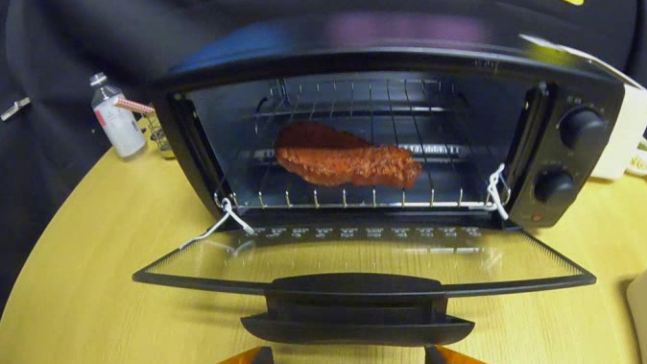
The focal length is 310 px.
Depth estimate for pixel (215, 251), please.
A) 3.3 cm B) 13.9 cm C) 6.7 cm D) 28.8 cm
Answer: D) 28.8 cm
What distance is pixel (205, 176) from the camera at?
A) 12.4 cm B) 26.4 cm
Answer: B) 26.4 cm
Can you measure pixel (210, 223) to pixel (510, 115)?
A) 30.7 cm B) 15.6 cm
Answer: A) 30.7 cm
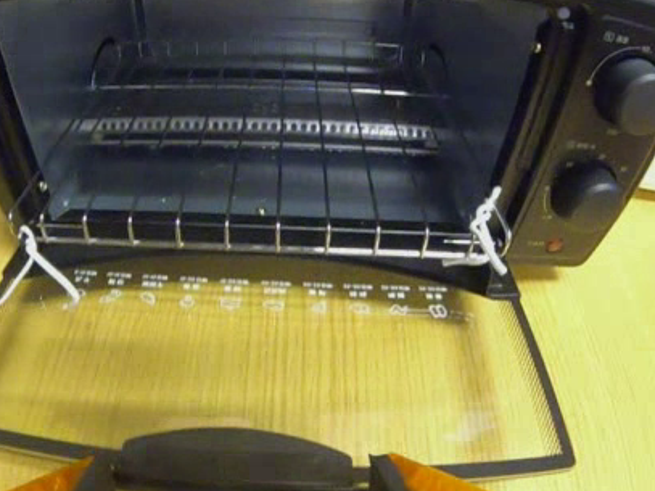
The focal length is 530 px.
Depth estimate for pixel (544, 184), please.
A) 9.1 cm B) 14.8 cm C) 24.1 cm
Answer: C) 24.1 cm
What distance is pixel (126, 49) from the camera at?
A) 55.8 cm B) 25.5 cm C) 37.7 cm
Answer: C) 37.7 cm
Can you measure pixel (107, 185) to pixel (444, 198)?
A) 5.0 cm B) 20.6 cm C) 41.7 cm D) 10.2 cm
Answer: B) 20.6 cm
